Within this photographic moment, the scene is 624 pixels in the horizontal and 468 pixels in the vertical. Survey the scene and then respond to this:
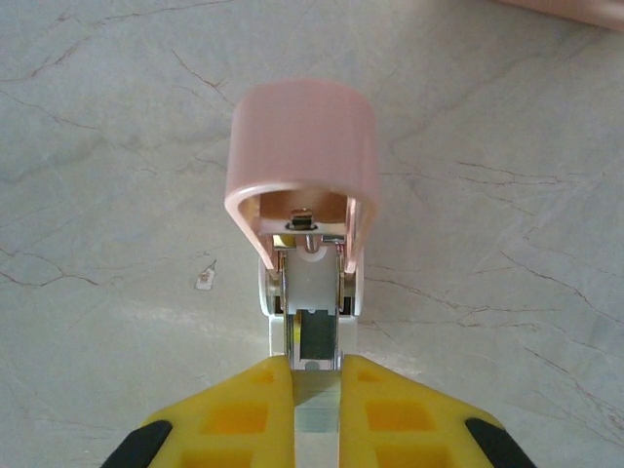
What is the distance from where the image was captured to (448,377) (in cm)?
12.8

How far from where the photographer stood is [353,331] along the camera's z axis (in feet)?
0.36

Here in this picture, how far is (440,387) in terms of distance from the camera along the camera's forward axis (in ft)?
0.42

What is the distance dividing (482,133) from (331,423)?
3.66 inches

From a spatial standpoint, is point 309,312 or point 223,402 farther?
point 309,312

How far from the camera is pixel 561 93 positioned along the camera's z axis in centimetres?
11.0

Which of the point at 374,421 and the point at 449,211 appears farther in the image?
the point at 449,211

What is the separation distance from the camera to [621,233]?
117 mm

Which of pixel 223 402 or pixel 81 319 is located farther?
pixel 81 319

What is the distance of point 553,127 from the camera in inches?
4.41

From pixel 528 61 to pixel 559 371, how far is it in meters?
0.10

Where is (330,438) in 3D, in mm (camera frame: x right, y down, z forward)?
(8, 71, 134)

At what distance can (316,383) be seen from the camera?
0.10 meters

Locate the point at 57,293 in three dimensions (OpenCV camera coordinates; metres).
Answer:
(-0.085, 0.020, 0.129)

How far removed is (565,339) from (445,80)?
91 millimetres

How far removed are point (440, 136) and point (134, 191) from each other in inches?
3.79

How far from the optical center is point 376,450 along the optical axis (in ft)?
0.18

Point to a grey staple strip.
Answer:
(314, 430)
